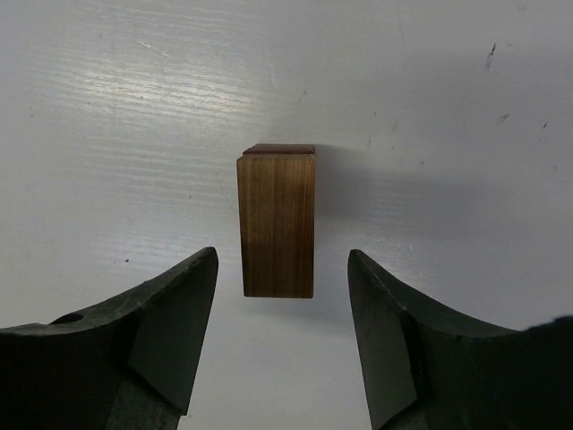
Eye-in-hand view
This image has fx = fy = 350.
### What's the distance to the brown wood block seen at (275, 174) from the camera position (cm)?
13.5 cm.

### does the gripper's pointing line pass within 1 cm of the brown wood block seen at (275, 174)
No.

